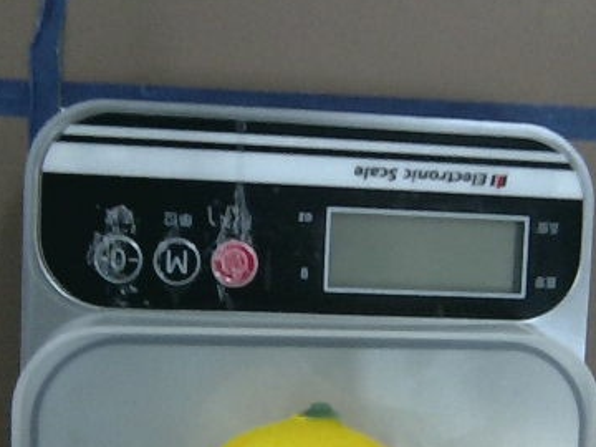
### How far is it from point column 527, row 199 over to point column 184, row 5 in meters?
about 0.107 metres

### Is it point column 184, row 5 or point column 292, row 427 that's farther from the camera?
point column 184, row 5

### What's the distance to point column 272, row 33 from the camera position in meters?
about 0.218 metres

